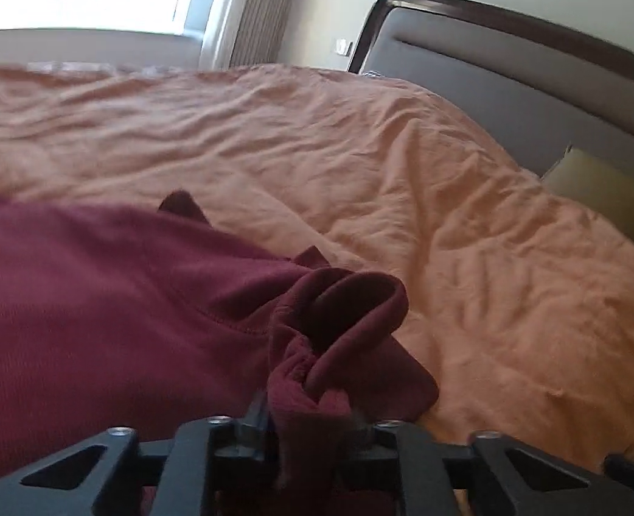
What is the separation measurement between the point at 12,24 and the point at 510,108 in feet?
8.611

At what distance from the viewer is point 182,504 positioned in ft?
0.214

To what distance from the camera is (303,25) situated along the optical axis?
8.312ft

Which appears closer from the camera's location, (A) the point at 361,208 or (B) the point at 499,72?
(A) the point at 361,208

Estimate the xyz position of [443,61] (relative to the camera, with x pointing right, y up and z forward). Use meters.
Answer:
(0.467, 0.733, 1.546)

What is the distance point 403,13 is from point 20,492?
201.3 centimetres

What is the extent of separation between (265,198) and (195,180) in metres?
0.071

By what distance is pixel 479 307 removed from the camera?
36.4 cm

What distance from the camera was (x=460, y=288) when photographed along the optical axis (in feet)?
1.287

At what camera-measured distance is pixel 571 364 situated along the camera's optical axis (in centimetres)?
30.0

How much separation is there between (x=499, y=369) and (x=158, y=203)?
297mm

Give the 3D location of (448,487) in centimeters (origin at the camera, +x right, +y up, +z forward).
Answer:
(2.4, -4.0, 7.1)

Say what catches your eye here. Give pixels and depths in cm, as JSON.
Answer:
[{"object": "orange bedspread", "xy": [423, 192], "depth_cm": 57.0}, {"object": "maroon garment", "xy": [58, 314], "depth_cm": 15.9}]

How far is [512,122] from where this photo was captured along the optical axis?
1320mm

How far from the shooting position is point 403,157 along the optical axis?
0.617 metres

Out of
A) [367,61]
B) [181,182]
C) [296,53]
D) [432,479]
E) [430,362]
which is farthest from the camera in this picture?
[296,53]

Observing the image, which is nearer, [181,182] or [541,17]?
[181,182]

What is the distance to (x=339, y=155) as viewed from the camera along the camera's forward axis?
1.953 feet
